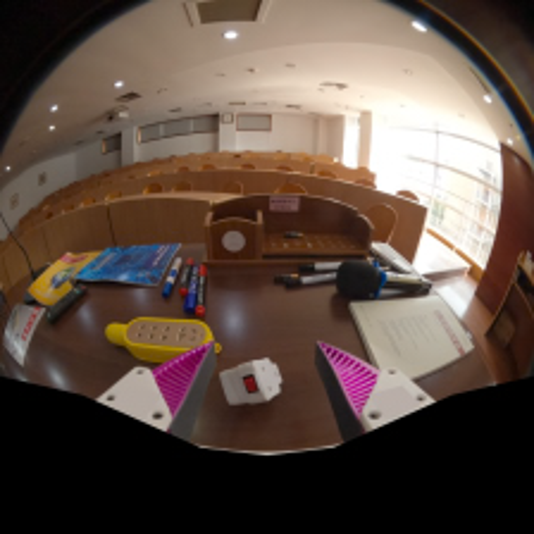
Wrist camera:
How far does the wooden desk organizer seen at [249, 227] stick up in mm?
It stands 125 mm high.
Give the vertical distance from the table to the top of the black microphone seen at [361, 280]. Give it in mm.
Its top is 63 mm up.
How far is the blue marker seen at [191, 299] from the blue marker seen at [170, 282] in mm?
Straight line: 83 mm.
